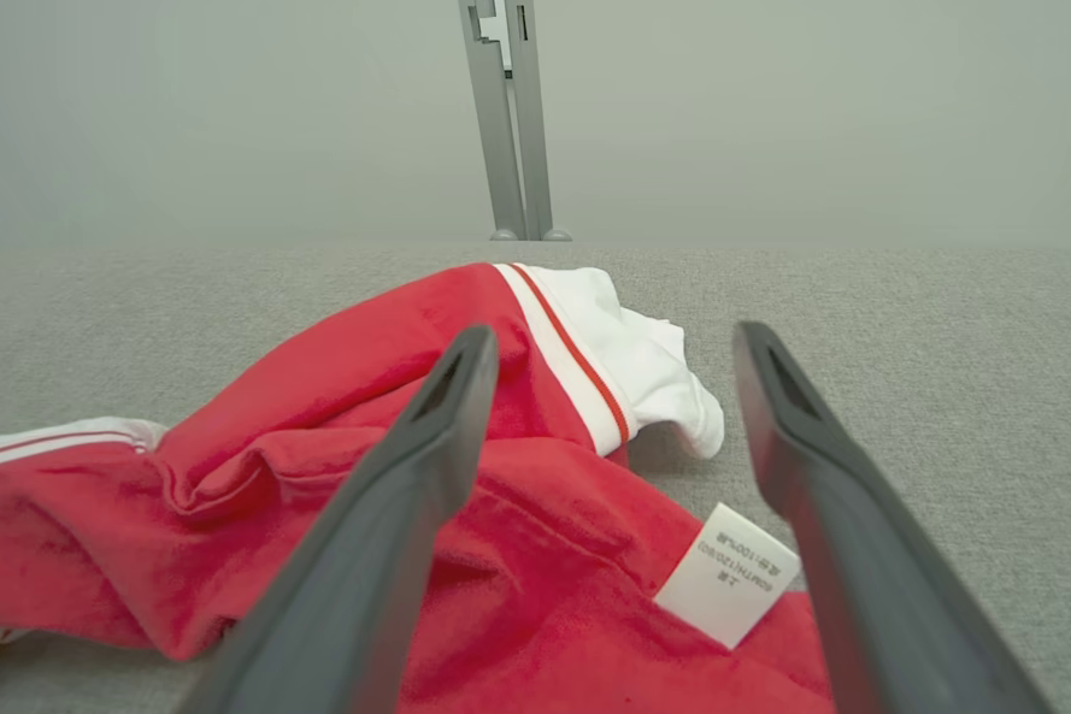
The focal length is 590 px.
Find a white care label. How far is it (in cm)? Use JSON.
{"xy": [734, 571], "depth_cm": 15.7}
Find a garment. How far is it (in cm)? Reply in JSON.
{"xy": [96, 529], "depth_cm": 15.8}
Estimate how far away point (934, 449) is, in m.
0.247
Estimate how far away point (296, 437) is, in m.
0.166
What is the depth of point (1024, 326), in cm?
32.4
